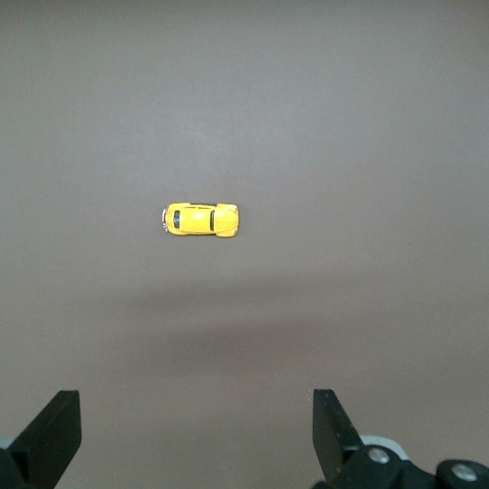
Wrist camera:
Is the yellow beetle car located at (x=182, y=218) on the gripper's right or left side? Hmm, left.
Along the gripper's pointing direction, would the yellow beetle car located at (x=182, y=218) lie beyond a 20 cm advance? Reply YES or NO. YES
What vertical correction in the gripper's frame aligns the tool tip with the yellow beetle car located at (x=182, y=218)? It's 7.0 cm up.
